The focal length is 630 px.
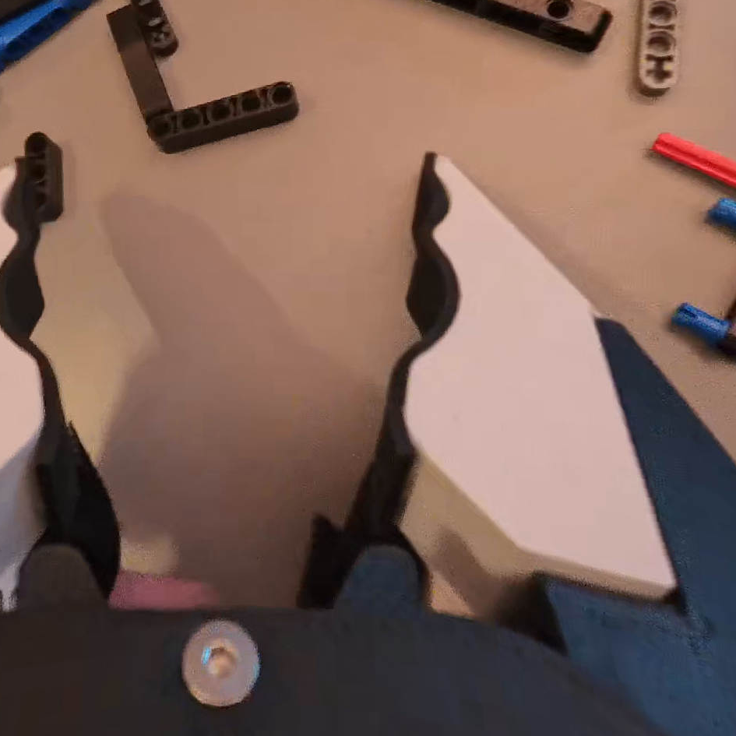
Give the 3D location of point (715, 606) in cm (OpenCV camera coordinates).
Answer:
(2.9, 1.9, 7.1)

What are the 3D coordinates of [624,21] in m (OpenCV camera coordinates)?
(0.060, -0.084, 0.152)

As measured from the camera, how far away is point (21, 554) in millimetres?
71

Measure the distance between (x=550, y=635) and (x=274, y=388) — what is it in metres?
0.090

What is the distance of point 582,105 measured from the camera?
15.1 cm

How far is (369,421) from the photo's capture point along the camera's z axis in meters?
0.146

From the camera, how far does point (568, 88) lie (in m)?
0.151

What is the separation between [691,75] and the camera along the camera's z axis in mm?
151

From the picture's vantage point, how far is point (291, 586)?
143mm

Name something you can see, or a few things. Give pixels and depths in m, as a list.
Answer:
- black L-shaped beam (225,116): 0.148 m
- tan table (287,287): 0.148 m

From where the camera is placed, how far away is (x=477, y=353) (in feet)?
0.293

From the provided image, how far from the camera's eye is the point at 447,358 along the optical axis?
0.088 m
